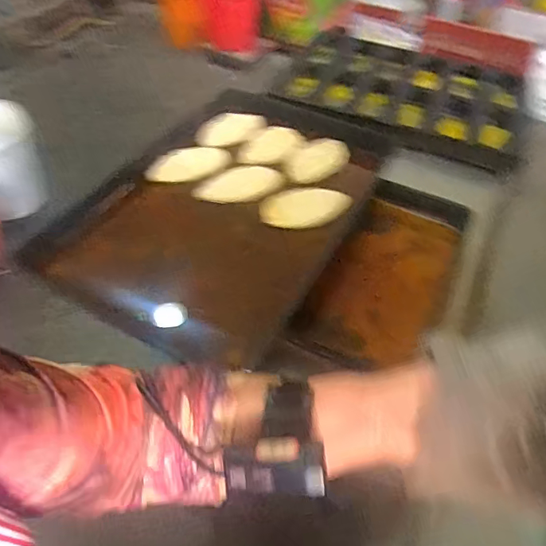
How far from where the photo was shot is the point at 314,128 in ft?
3.37

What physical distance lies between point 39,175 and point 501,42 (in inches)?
68.85

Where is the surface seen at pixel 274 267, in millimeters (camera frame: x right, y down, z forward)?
(3, -9, 811)

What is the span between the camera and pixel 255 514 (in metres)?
1.11

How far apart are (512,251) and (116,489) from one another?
3.136 feet

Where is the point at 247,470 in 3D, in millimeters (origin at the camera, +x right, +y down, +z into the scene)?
(-17, 132, 319)

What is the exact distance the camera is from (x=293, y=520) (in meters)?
1.10

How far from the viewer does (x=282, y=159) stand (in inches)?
35.77

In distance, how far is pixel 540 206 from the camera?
102.3 centimetres

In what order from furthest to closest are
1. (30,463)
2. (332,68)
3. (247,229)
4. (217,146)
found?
(332,68) > (217,146) > (247,229) > (30,463)

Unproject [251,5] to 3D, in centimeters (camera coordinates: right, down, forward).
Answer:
(-11.2, -142.3, 253.6)

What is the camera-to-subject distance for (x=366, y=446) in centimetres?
35.3

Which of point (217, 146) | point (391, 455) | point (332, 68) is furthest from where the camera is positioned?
point (332, 68)

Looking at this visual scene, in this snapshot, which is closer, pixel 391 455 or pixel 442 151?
pixel 391 455

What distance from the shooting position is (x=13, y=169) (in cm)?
170.4

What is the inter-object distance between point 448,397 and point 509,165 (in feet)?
2.82

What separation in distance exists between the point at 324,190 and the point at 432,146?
1.106ft

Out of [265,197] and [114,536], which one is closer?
[265,197]

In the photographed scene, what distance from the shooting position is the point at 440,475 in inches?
13.27

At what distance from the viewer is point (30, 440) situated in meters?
0.27

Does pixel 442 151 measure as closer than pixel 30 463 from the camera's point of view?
No

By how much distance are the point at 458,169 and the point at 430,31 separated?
93.4 centimetres

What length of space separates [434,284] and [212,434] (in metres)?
0.56
